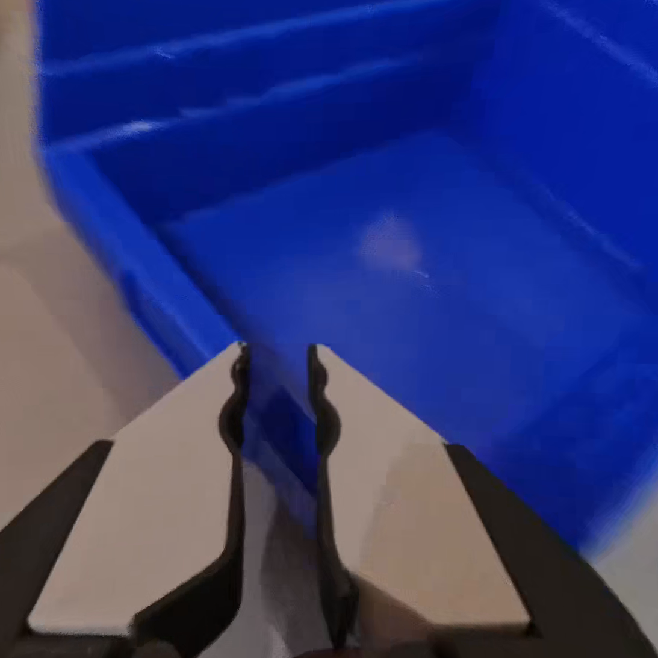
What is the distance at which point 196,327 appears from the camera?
14.5 centimetres

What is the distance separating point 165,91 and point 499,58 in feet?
0.682

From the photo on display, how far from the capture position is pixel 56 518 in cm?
7.0

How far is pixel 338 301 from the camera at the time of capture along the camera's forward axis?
236mm

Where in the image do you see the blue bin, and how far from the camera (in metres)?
(641, 80), 0.273 metres

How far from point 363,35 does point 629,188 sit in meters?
0.163

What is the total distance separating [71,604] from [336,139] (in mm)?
267

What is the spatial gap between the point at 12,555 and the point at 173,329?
0.301ft

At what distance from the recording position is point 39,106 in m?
0.172

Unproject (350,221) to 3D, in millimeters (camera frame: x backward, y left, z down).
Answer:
(-271, -9, -55)

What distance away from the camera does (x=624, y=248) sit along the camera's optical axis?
303 mm

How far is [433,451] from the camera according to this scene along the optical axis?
9.3 centimetres

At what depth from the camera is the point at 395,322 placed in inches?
9.36

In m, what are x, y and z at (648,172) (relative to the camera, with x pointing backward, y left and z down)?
(-0.283, -0.162, -0.077)

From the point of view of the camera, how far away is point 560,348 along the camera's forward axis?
0.838 ft
